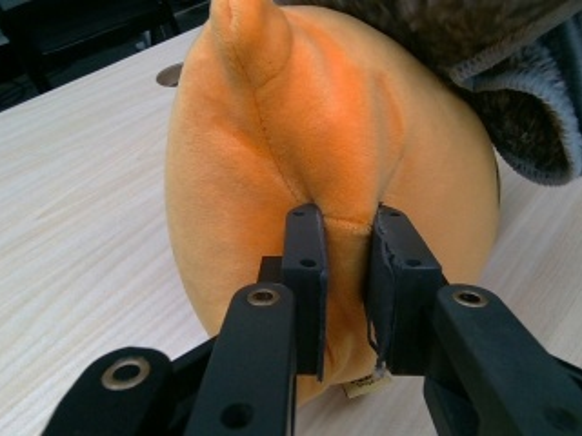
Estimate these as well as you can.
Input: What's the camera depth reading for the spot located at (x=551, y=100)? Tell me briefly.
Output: Estimated at 11.3 centimeters.
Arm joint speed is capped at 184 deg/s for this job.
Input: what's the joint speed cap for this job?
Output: 184 deg/s
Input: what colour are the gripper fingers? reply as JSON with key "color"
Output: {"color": "black"}
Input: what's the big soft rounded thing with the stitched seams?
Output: a plush toy
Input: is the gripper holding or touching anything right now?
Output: Yes, its jaws are pinching the fabric of the orange plush.
